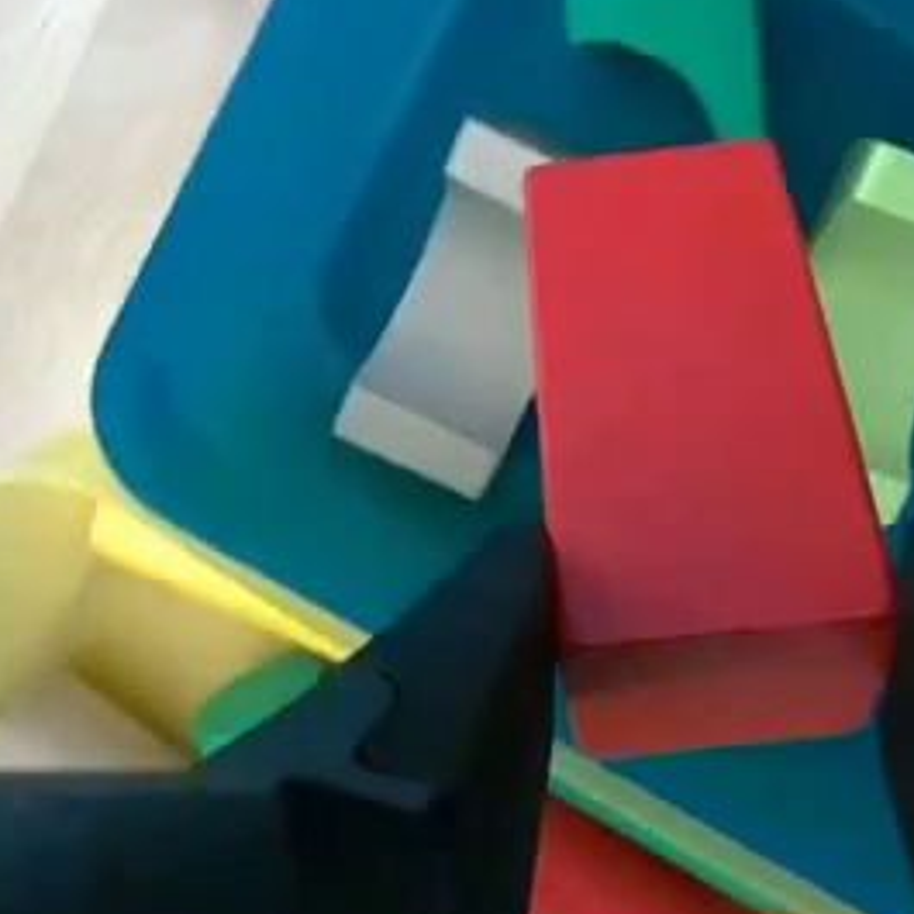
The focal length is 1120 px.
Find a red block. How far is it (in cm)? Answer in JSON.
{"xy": [708, 498], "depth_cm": 10.2}
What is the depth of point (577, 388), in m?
0.110
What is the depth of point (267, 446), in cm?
19.4
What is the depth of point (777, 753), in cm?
19.8
